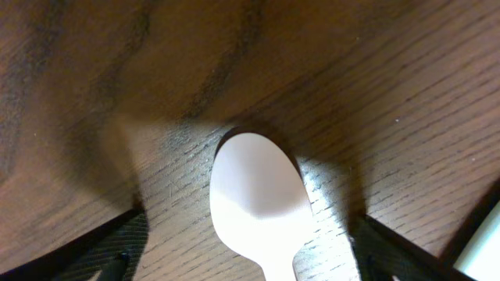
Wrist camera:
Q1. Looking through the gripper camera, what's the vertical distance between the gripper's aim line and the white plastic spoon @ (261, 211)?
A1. Around 1.1 centimetres up, I think.

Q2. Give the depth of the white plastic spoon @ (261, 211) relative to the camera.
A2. Its depth is about 8.8 centimetres.

